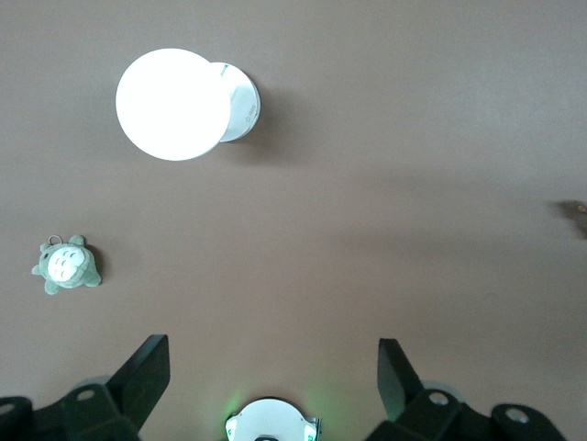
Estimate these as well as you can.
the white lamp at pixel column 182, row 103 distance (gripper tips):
12 in
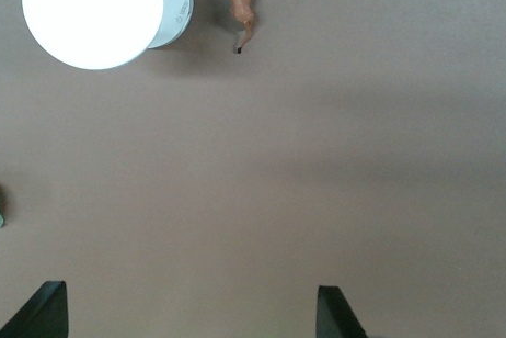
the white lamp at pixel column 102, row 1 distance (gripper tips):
11 in
